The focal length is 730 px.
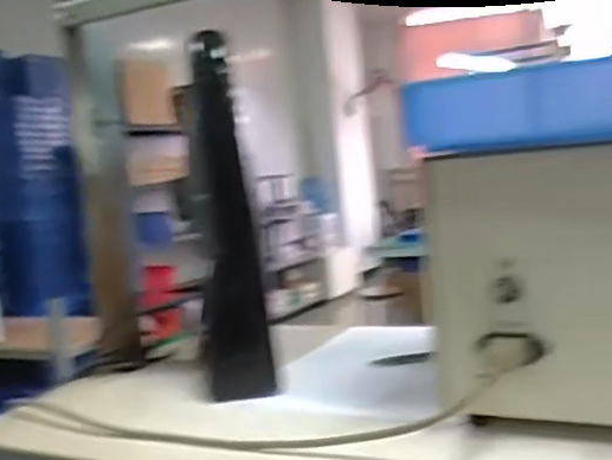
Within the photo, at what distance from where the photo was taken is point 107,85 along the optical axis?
0.77 meters

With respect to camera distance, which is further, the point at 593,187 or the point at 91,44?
the point at 91,44

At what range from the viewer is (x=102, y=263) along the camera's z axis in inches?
30.18

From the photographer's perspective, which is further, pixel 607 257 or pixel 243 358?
pixel 243 358

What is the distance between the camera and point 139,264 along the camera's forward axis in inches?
31.35

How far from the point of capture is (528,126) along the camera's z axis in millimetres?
437

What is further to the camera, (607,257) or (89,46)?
(89,46)

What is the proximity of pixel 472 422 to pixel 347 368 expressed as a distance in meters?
0.17

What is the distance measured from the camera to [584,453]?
0.47 meters

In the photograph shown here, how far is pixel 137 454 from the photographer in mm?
515

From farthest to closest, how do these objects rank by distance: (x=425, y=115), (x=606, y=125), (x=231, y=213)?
(x=231, y=213)
(x=425, y=115)
(x=606, y=125)

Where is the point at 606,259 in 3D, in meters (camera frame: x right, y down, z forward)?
(0.198, 0.019, 0.481)

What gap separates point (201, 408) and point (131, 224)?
25.2 cm

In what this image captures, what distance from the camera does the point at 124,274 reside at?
30.98 inches

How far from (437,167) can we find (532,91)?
8.8 cm

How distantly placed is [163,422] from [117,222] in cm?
25.7

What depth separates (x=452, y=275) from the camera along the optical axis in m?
0.51

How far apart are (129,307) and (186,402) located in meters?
0.18

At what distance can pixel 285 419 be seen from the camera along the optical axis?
22.72 inches

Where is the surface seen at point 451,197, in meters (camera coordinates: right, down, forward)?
(0.100, -0.022, 0.499)

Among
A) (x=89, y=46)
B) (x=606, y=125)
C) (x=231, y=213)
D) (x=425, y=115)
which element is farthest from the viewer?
(x=89, y=46)

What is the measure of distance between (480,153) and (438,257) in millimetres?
83

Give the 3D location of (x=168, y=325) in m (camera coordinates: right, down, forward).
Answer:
(-0.156, 0.108, 0.826)
